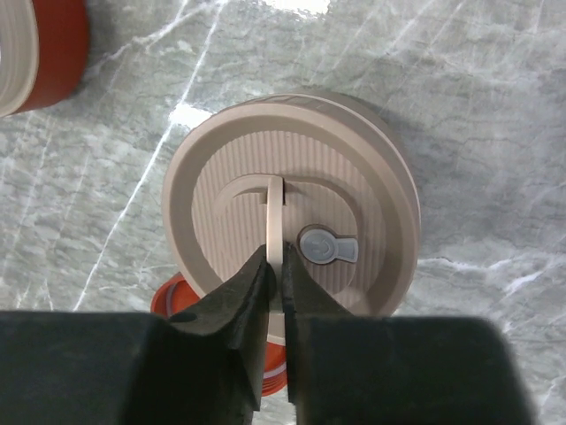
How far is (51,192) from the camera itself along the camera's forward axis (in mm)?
274

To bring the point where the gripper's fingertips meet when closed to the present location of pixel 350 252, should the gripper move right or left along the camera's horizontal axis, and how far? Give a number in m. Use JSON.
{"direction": "right", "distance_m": 0.030}

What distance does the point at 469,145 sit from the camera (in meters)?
0.17

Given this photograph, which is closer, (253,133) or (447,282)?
(253,133)

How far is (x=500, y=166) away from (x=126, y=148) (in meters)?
0.22

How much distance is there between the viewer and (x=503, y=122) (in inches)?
6.36

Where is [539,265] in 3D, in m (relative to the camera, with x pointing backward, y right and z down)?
(-0.184, 0.133, 0.029)

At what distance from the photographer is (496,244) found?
186 millimetres

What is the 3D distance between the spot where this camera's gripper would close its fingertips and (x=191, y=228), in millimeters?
48

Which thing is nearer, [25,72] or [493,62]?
[493,62]

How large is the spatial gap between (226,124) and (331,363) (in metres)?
0.12

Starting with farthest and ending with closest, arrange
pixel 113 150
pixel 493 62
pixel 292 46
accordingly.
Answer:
pixel 113 150
pixel 292 46
pixel 493 62

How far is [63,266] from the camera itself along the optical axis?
309 millimetres

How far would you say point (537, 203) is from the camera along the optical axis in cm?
17.1

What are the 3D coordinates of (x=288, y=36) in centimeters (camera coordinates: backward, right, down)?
(-17.4, -0.1, -8.7)

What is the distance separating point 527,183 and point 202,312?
168 millimetres

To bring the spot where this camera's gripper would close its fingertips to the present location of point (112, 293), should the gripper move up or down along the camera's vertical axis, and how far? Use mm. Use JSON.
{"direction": "down", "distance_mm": 54}

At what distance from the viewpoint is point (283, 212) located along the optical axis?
0.467 ft

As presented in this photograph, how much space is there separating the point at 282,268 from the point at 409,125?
0.10 metres

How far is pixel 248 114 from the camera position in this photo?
13.1 centimetres

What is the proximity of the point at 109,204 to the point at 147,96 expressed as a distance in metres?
0.09

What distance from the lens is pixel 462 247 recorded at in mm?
192

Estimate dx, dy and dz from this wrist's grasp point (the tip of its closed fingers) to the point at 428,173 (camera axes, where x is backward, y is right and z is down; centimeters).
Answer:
(-3.2, 7.8, -3.8)

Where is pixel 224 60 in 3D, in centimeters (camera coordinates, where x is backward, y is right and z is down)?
(-18.9, -3.6, -8.2)

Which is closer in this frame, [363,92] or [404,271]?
[404,271]

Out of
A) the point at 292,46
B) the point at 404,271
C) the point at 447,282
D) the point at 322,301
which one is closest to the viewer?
the point at 322,301

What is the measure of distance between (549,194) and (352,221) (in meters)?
0.11
